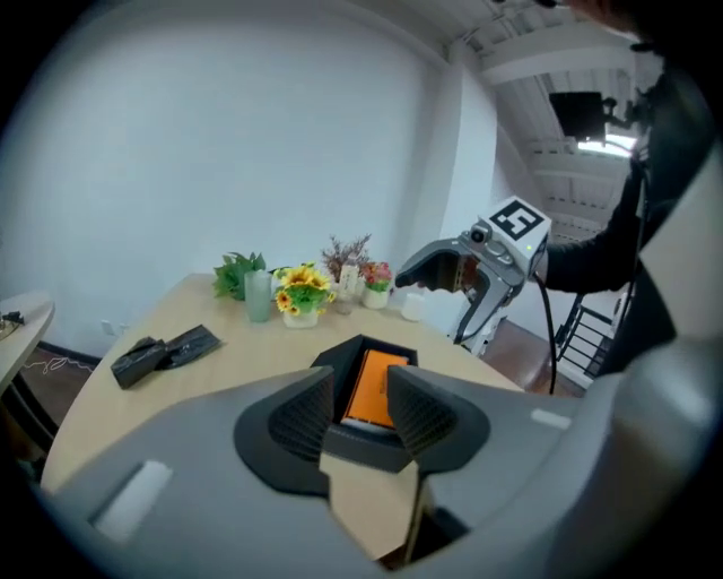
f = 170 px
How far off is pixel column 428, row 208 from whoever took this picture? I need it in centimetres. 104.5
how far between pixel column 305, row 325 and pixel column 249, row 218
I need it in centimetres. 64.4
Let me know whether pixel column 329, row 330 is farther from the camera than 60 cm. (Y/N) N
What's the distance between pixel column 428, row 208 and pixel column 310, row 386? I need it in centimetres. 122.6
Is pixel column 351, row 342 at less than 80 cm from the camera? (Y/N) Y
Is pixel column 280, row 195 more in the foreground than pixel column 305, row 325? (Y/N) N
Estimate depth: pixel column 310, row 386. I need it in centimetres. 7.2
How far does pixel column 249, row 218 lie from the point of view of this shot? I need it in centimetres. 72.2
